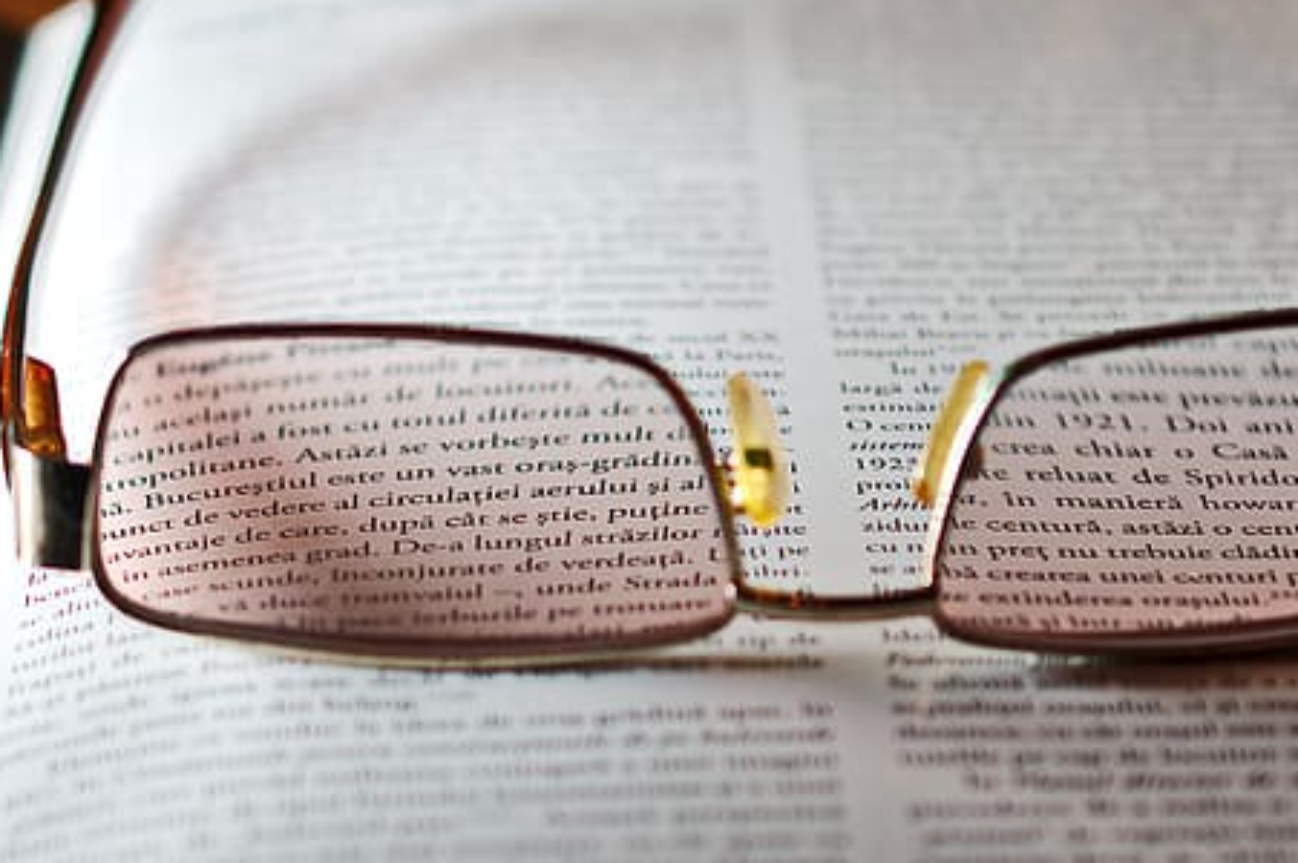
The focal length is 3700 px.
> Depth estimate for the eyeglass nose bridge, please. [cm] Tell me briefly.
Looks like 31.8 centimeters.
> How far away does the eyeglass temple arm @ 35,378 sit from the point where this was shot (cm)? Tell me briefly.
The camera is 32.7 centimeters from the eyeglass temple arm @ 35,378.
